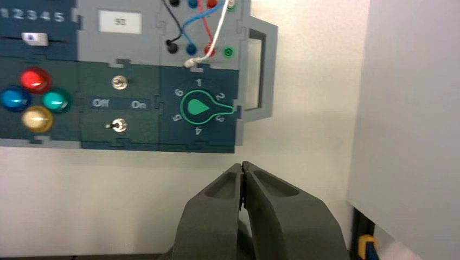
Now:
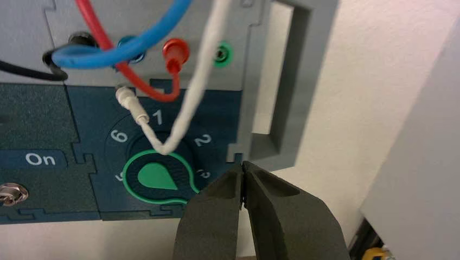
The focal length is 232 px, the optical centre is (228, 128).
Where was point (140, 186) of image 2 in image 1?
[189, 113]
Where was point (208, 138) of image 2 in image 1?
[222, 95]
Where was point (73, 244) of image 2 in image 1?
[116, 222]
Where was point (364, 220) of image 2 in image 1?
[355, 210]
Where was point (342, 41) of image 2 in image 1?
[299, 66]
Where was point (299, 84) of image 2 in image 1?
[266, 67]
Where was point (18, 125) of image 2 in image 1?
[134, 85]
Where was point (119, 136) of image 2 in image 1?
[178, 92]
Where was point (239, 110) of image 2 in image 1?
[238, 80]
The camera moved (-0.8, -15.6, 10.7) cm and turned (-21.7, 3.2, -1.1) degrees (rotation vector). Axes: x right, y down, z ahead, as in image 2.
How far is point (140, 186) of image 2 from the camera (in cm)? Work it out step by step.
In image 1: (189, 113)
Lens distortion: small
Without the rotation = (189, 113) rotated by (21.7, -3.2, 1.1) degrees = (172, 16)
Shift in y = 16 - 186 = -170 px
Pixels from centre = 16 - 128 = -112 px
Depth = (focal length * move down - pixels from centre * move ahead) / shift = (232 * (-15.6) - (-112) * 10.7) / (-170) = (-3619.2 - (-1198.4)) / (-170) = -2420.8 / (-170) = 14.2 cm
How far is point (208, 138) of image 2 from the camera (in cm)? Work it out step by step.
In image 1: (222, 95)
Lens distortion: small
Without the rotation = (222, 95) rotated by (21.7, -3.2, 1.1) degrees = (209, -5)
Shift in y = -5 - 138 = -143 px
Pixels from centre = -5 - 128 = -133 px
Depth = (focal length * move down - pixels from centre * move ahead) / shift = (232 * (-15.6) - (-133) * 10.7) / (-143) = (-3619.2 - (-1423.1)) / (-143) = -2196.1 / (-143) = 15.4 cm
